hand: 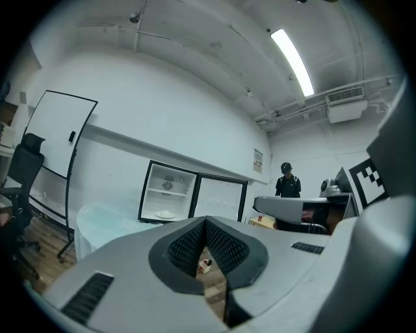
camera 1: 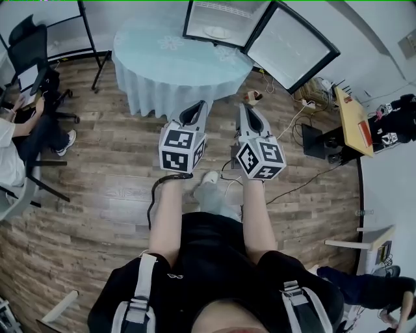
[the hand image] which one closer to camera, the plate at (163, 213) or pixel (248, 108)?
The plate at (163, 213).
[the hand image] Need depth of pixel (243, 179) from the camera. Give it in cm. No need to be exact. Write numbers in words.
Two hundred eight centimetres.
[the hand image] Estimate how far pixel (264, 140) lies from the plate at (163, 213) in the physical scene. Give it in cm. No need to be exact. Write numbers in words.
Three hundred six centimetres.
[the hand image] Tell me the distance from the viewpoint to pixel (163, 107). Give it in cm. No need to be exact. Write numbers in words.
One hundred nineteen centimetres.
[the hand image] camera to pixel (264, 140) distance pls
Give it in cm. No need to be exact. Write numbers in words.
Two hundred sixty-six centimetres.
